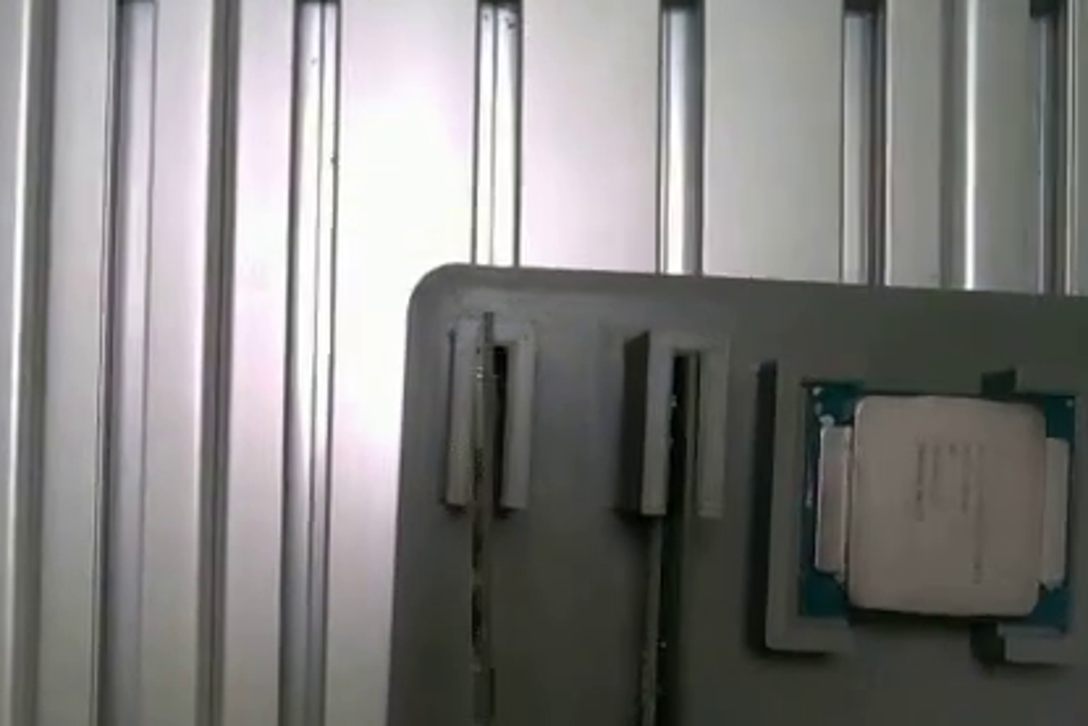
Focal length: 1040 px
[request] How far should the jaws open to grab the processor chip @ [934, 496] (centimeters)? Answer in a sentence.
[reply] From the image, the width of the processor chip @ [934, 496] is estimated at 5.1 cm.
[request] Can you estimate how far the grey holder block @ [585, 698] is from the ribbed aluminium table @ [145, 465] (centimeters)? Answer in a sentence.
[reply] As the crow flies, the ribbed aluminium table @ [145, 465] to the grey holder block @ [585, 698] is 10.6 cm.
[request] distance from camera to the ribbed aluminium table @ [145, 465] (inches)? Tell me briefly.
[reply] The depth of the ribbed aluminium table @ [145, 465] is 8.8 in.
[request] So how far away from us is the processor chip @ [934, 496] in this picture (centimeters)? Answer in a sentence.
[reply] Measured from the camera, the processor chip @ [934, 496] is 20.0 cm away.
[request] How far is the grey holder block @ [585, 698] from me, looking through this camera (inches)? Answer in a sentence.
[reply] The grey holder block @ [585, 698] is at a depth of 8.4 in.
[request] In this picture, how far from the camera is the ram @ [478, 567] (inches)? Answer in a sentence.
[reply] Seen from the camera, the ram @ [478, 567] lies at a depth of 8.3 in.
